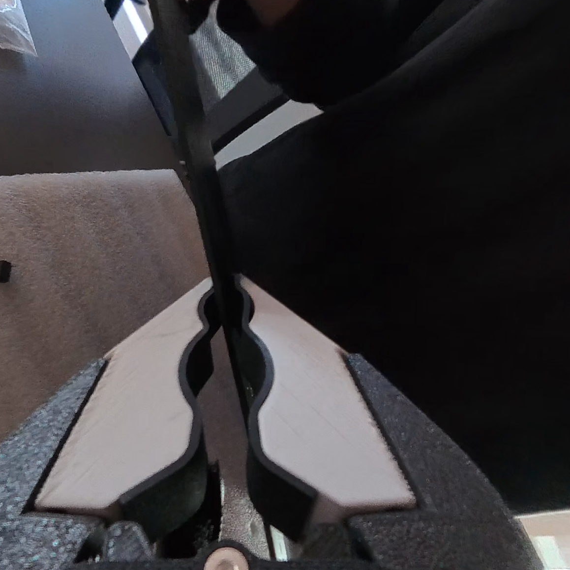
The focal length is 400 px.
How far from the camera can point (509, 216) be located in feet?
0.860

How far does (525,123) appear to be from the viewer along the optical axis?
0.264 m

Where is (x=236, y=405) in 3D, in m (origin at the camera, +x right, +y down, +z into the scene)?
(-0.034, 0.081, 0.254)

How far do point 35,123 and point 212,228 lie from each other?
6.60 inches

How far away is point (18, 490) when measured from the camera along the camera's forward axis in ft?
0.187

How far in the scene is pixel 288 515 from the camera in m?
0.069

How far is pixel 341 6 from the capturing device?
1.099 feet

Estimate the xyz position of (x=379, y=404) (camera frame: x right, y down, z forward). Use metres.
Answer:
(0.019, 0.025, 0.084)

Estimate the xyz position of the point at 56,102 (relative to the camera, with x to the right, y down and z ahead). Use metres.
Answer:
(-0.144, -0.112, 0.237)

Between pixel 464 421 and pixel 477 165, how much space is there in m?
0.168

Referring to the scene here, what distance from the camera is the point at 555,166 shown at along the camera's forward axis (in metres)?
0.254

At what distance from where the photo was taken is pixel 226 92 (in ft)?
5.089

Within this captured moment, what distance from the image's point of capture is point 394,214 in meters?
0.296

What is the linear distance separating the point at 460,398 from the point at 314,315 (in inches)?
4.45

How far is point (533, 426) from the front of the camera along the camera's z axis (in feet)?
0.882
